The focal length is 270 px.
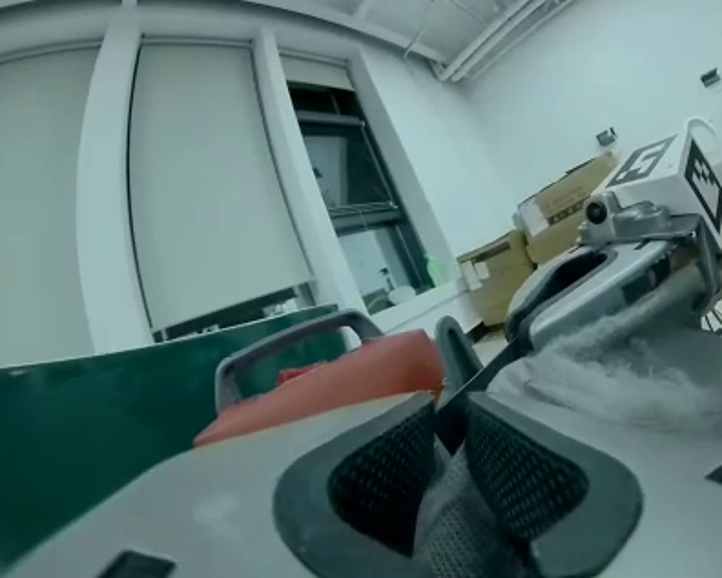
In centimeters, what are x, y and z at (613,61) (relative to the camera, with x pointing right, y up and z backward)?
(210.9, 210.2, -128.0)

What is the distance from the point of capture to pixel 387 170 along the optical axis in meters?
2.03

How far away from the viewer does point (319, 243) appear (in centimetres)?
141.3

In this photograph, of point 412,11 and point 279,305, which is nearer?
point 279,305

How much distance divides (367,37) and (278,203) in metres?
1.96

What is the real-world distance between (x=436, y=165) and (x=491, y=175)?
78.3cm

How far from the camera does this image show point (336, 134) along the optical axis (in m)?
2.03

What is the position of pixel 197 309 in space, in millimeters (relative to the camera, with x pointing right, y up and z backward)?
(-730, -95, -1232)

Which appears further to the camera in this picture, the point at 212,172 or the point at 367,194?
the point at 367,194

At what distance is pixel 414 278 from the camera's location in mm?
2074

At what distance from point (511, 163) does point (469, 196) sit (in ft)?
3.28

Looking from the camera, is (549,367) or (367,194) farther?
(367,194)

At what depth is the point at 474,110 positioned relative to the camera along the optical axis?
259.7 centimetres

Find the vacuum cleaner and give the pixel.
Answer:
(341, 374)

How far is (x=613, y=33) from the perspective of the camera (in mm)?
1163

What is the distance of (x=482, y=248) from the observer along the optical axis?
1.45 m

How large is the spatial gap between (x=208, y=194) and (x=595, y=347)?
1.63 meters

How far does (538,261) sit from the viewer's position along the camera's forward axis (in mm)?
1169
